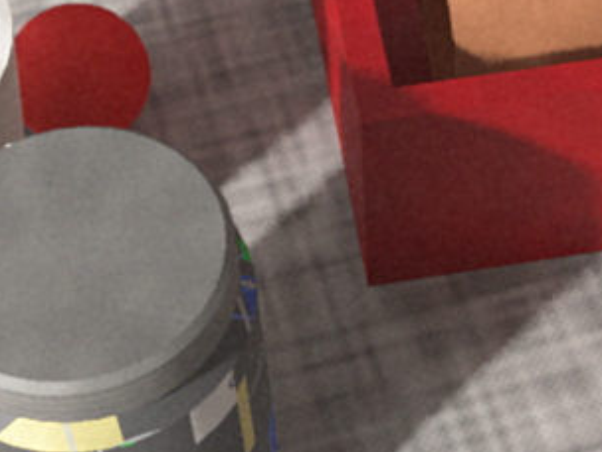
Give me the depth of point [412, 42].
Depth: 561mm.

Guess how far the jar located at [103, 373] is from the lens.
Estimated at 361mm.

What's the z-distance of point [321, 203] from the camera?
The depth is 531mm.

Give the depth of point [4, 353] relative to the camera.
I'd say 365mm.

What's the camera's distance to point [309, 419]?
About 489mm.

Find the distance between point [143, 215] and the camera.
I'd say 383mm.

Between point [321, 203] and the jar located at [103, 373], how far is it?
Roughly 179mm in a straight line.

Give me the depth of point [38, 48].
Its depth is about 517mm.

